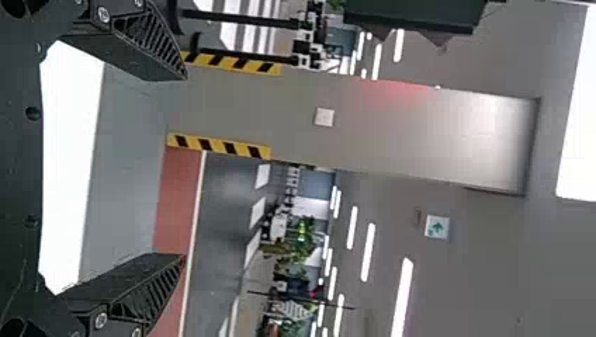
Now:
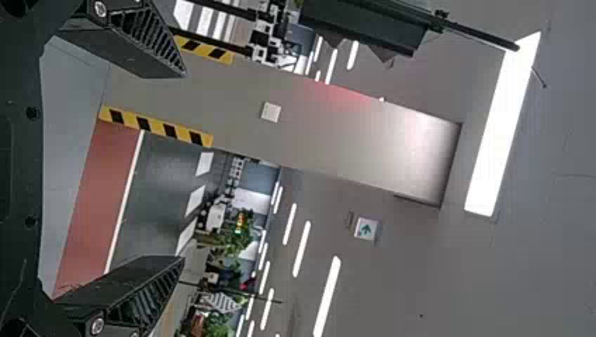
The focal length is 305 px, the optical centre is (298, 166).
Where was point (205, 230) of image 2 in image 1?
[270, 241]
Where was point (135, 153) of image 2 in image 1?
[200, 173]
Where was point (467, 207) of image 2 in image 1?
[559, 192]
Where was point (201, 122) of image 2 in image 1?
[255, 135]
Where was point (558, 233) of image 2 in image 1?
out of view
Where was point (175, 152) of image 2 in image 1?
[235, 168]
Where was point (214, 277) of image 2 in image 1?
[283, 285]
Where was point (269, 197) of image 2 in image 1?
[328, 202]
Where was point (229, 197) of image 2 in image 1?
[289, 206]
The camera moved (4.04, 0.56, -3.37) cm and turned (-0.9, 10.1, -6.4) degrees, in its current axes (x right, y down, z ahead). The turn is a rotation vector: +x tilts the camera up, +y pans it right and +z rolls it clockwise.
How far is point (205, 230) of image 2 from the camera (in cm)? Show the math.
Match in image 1: (270, 241)
Lens distortion: small
Corrected for the turn = (270, 241) rotated by (0.9, -10.1, 6.4) degrees = (206, 232)
Shift in y = 232 - 230 = 2 px, too small to triangulate
Depth ~ 657.6 cm
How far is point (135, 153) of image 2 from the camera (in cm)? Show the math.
Match in image 1: (200, 173)
Lens distortion: small
Corrected for the turn = (200, 173) rotated by (0.9, -10.1, 6.4) degrees = (137, 154)
Shift in x = 137 - 135 = 2 px, too small to triangulate
Depth ~ 276.4 cm
